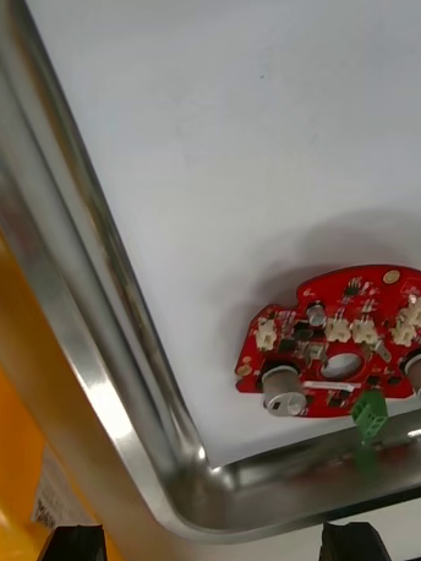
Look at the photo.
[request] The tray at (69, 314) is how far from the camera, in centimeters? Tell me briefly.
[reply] I'd say 15.2cm.
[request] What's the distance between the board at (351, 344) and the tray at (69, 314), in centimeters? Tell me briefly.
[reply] I'd say 11.1cm.
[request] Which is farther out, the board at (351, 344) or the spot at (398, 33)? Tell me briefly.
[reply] That would be the board at (351, 344).
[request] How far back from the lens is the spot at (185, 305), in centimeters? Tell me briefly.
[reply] I'd estimate 18.8cm.
